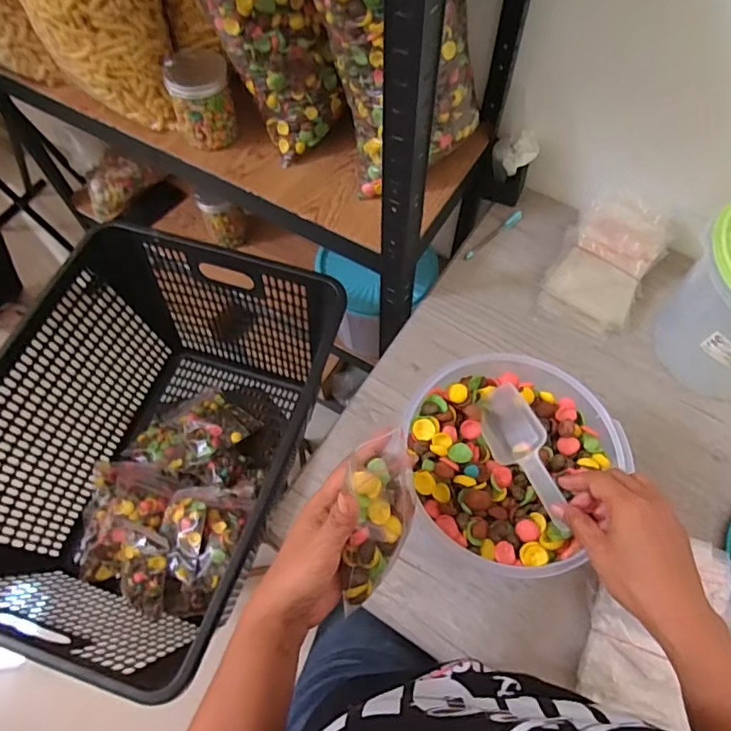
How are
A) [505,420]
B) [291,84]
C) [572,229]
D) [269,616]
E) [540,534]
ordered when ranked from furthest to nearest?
[572,229], [291,84], [505,420], [540,534], [269,616]

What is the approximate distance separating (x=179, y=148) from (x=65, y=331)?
330 millimetres

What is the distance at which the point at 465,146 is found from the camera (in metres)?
0.790

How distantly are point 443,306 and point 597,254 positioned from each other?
0.762 feet

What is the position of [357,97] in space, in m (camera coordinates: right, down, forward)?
(-0.011, -0.345, 0.674)

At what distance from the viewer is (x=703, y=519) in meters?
0.640

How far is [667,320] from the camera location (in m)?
0.734

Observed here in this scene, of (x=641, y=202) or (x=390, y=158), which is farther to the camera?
(x=641, y=202)

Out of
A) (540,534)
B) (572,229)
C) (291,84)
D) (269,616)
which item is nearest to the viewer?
(269,616)

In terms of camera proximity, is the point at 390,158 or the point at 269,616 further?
the point at 390,158

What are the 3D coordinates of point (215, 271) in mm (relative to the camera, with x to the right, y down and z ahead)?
(-239, -150, 830)

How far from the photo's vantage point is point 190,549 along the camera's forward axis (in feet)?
2.555

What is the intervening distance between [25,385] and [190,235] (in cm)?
54.5

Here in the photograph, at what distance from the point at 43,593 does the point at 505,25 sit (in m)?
0.995

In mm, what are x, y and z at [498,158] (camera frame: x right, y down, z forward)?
(205, -320, 808)

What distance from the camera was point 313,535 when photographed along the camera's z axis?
0.371m

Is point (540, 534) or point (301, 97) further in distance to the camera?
point (301, 97)

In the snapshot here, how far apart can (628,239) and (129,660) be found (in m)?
0.843

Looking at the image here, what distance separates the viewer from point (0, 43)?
79.1 cm

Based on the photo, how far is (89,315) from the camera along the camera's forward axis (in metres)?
0.841

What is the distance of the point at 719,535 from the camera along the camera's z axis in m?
0.628

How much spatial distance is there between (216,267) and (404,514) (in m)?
0.560

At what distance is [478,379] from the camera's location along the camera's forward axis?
1.835ft
